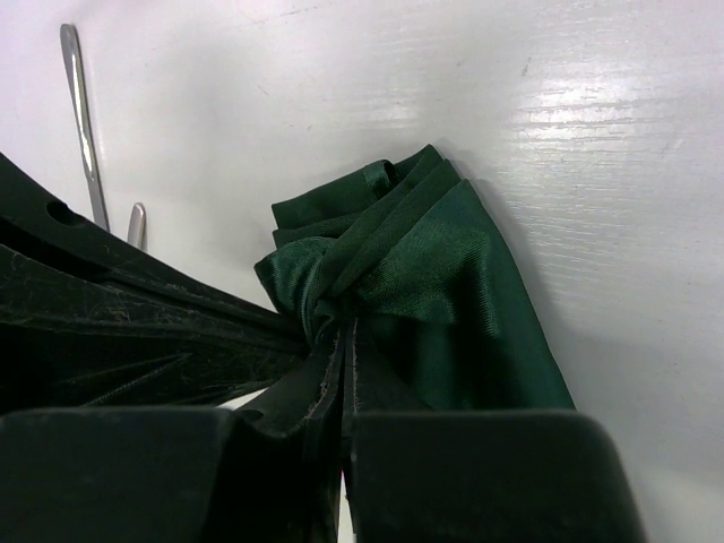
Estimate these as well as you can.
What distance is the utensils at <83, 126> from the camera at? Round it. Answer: 0.31 m
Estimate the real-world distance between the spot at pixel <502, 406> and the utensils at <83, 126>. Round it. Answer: 0.33 m
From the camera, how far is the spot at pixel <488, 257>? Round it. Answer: 0.13 m
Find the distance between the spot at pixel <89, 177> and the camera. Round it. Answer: 0.32 m
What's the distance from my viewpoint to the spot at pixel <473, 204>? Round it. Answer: 0.13 m
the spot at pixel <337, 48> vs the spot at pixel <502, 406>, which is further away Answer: the spot at pixel <337, 48>
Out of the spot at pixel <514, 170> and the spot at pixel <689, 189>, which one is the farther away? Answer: the spot at pixel <514, 170>
